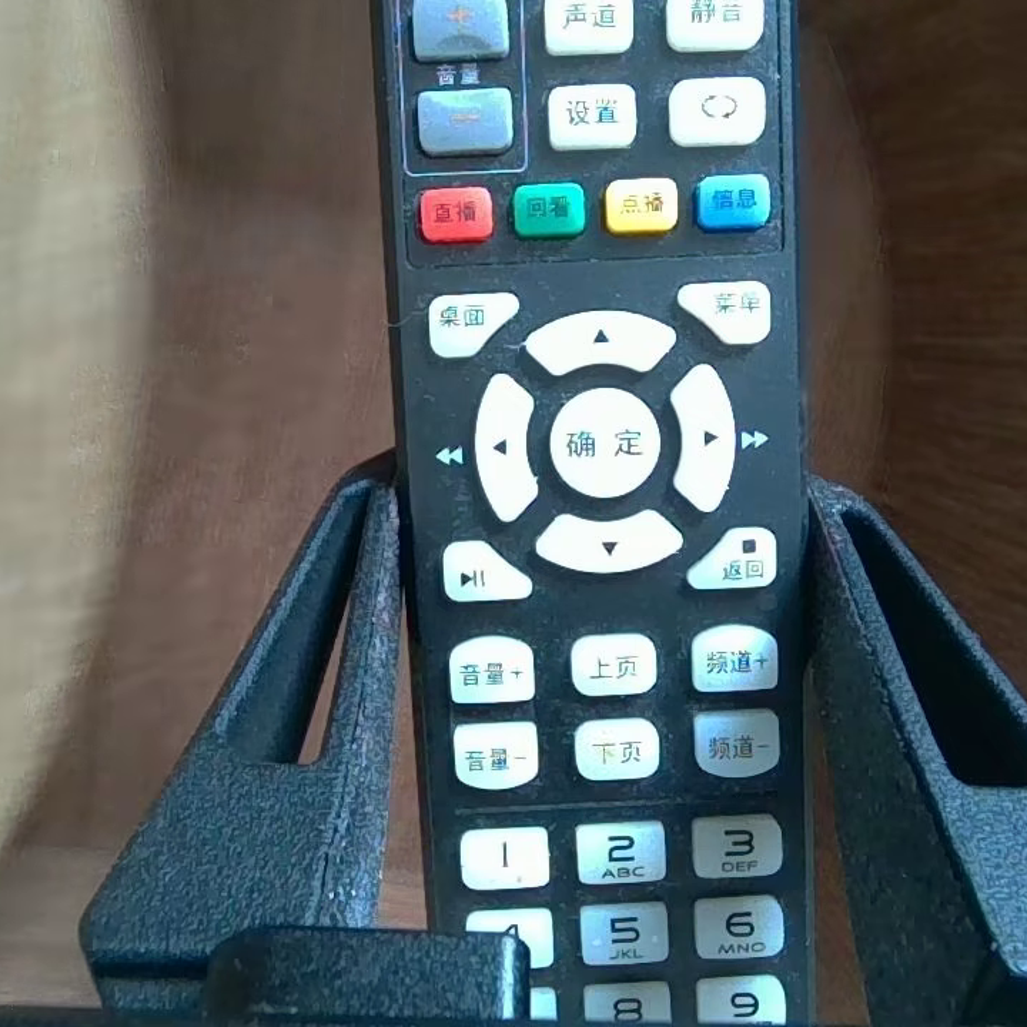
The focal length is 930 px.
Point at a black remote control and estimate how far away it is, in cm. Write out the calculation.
Position in the image: (596, 430)
Edge pixels: (403, 515), (805, 505)
Size in the image = sqrt((805 - 403)^2 + (515 - 505)^2) = 402 px
Physical size: about 4.5 cm
Distance from the camera = focal length * physical size / size in the image = 930 * 4.5 / 402 = 10.4 cm
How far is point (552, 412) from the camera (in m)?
0.103
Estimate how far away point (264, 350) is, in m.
0.249
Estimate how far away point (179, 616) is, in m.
0.253
